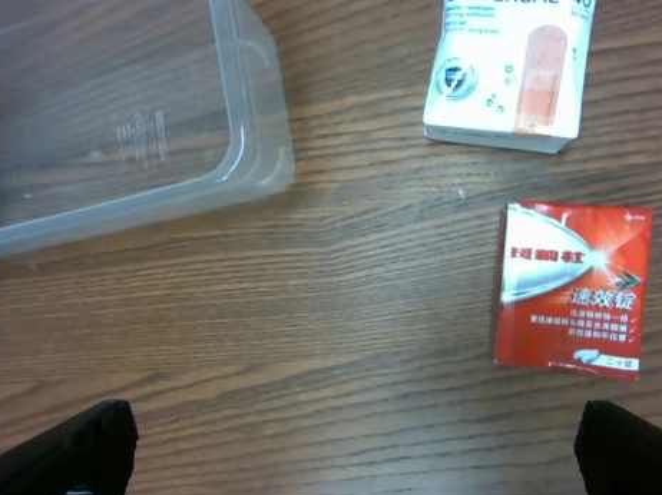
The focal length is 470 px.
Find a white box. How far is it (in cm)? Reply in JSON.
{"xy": [505, 95], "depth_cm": 23.6}
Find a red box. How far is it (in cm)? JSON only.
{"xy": [575, 258], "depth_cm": 23.5}
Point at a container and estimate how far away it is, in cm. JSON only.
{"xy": [113, 97], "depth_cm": 33.4}
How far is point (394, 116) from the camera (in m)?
0.29
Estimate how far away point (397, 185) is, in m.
0.29
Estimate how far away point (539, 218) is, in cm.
24.0
